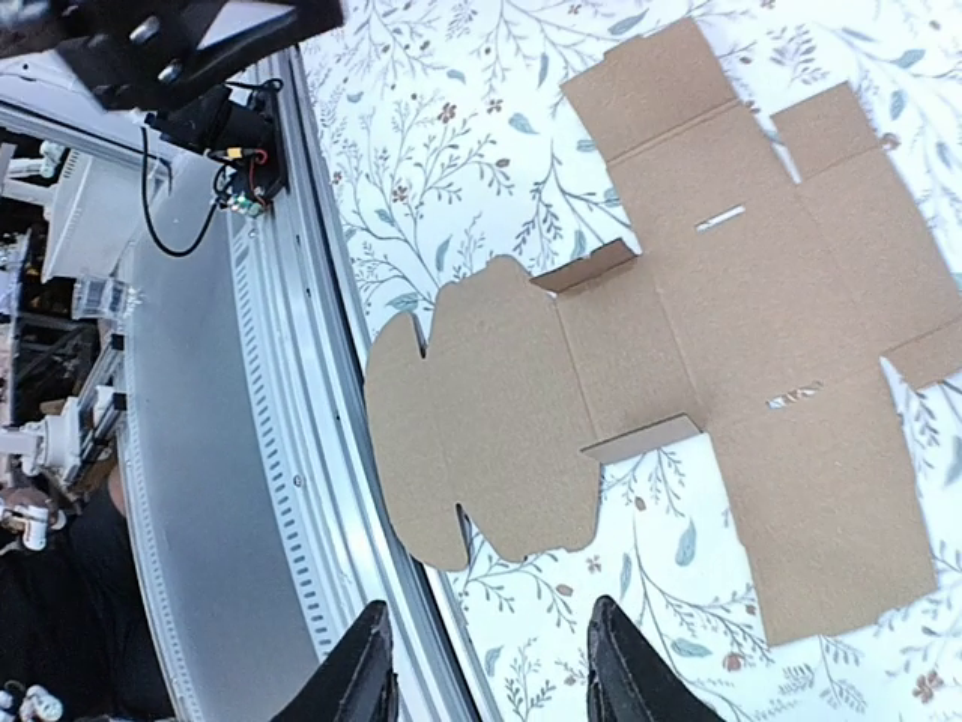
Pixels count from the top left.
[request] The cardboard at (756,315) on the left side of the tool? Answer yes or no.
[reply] No
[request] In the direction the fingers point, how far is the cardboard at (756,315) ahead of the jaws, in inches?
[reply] About 6.6 inches
